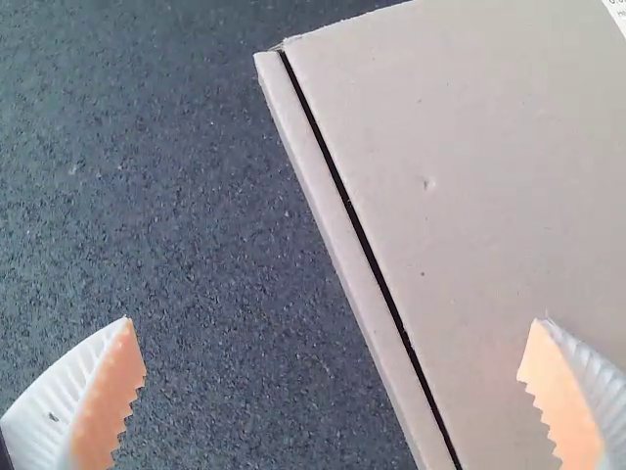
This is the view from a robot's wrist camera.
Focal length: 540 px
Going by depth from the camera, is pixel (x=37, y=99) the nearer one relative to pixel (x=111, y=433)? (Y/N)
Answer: N
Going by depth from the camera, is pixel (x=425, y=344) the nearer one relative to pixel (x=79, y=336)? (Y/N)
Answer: Y
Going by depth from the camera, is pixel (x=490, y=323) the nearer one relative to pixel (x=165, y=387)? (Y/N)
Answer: Y
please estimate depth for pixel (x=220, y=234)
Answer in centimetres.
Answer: 20.3
